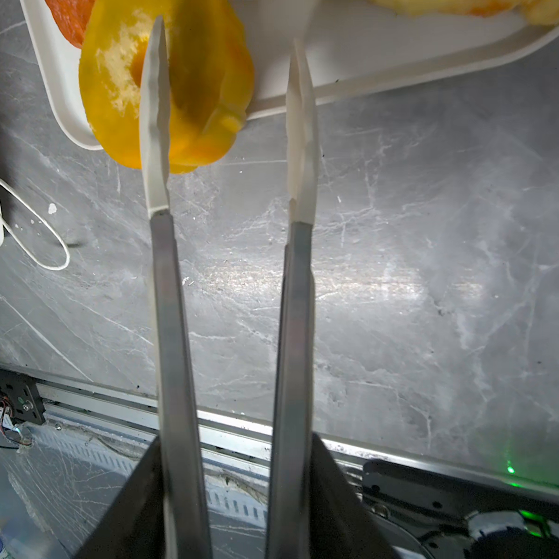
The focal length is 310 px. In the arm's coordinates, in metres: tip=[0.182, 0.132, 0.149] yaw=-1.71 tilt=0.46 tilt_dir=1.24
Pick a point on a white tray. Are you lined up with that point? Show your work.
White tray: pixel (374, 49)
Going straight down, the gripper lands at: (231, 449)
Error right in the picture: about 0.014 m
Error up in the picture: about 0.119 m
Picture right, in the arm's axes = (cos(yaw), sin(yaw)) = (cos(-1.71), sin(-1.71)) = (-0.139, -0.990)
Picture up, in the arm's axes = (-sin(yaw), cos(yaw)) = (0.990, -0.139)
Move = error right * picture right + error up * picture up = 0.014 * (-0.139, -0.990) + 0.119 * (0.990, -0.139) = (0.116, -0.030) m
New position = tip + move = (0.182, 0.132) + (0.116, -0.030) = (0.298, 0.102) m
Length of the move = sqrt(0.116^2 + (-0.030)^2) = 0.120 m
Lined up (within 0.02 m)? 0.120 >= 0.02, so no
